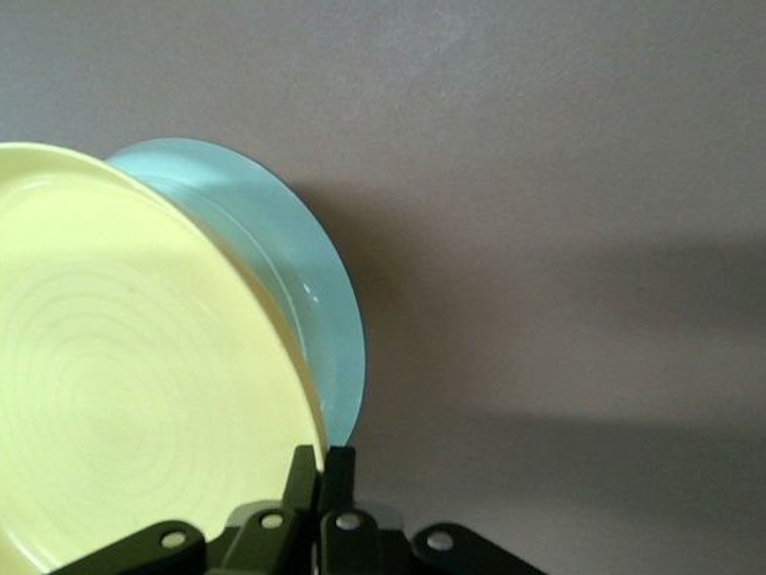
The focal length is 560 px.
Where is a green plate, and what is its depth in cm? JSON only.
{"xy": [312, 293], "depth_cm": 22.1}
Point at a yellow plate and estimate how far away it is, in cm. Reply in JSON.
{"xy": [89, 380], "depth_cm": 19.7}
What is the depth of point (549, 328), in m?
0.204
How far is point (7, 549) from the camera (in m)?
0.220
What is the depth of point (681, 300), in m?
0.185
